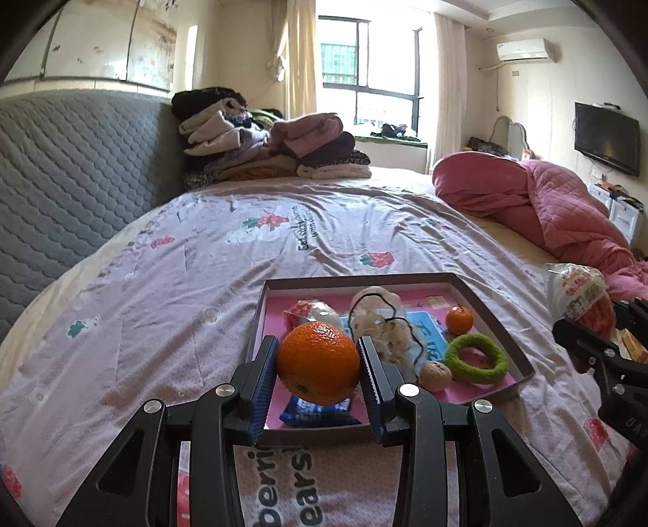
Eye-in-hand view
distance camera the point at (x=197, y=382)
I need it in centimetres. 22.2 centimetres
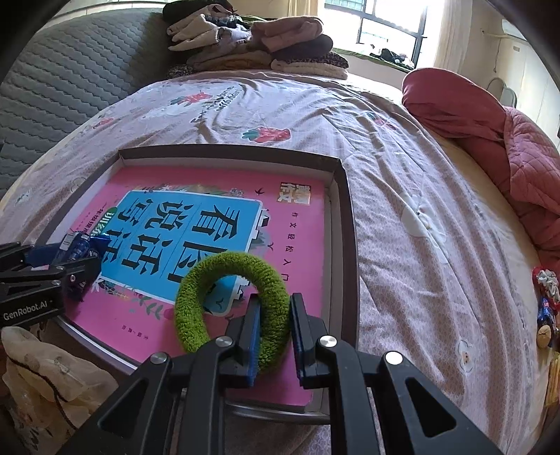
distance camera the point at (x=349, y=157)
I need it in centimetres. 26.5 centimetres
